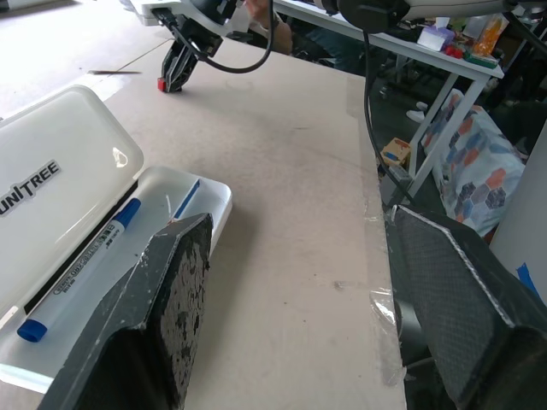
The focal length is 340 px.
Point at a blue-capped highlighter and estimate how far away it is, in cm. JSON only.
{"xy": [40, 319], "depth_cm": 19.5}
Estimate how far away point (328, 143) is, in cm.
44.3
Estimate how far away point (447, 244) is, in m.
0.074
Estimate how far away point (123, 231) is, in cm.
26.4
